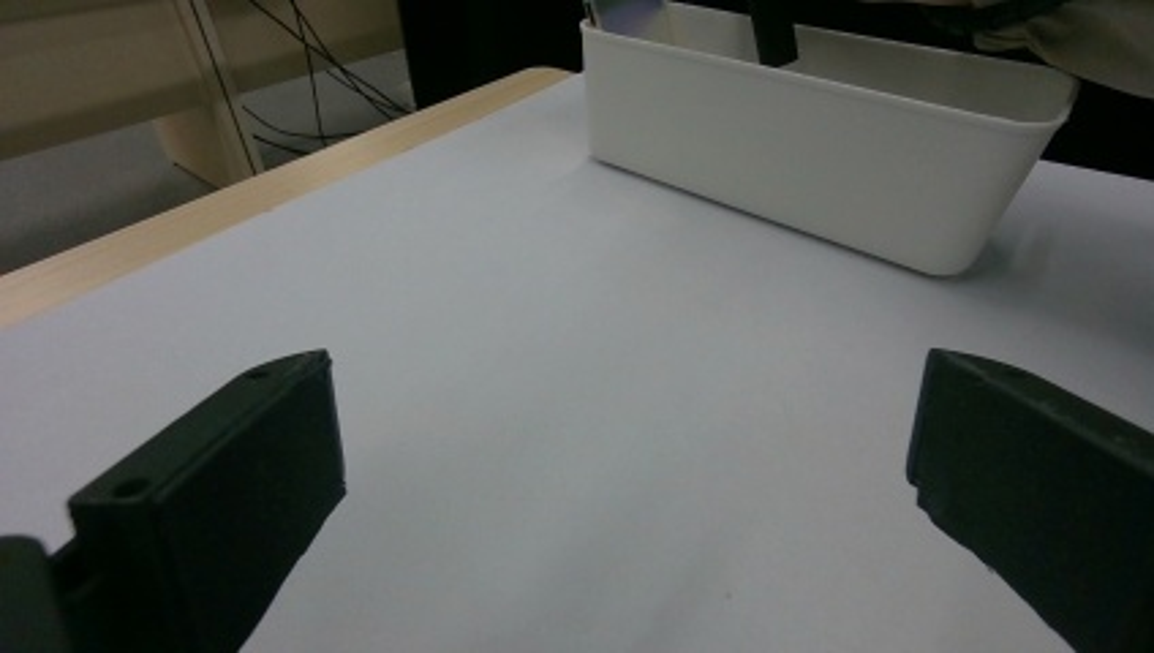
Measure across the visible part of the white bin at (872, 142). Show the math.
Physical size ≈ 25.7 cm
Edges: (590, 101), (1024, 176)
Apparent size = √((1024 - 590)² + (176 - 101)²) = 440 px
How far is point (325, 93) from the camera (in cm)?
205.7
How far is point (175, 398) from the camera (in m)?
0.263
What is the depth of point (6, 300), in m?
0.337
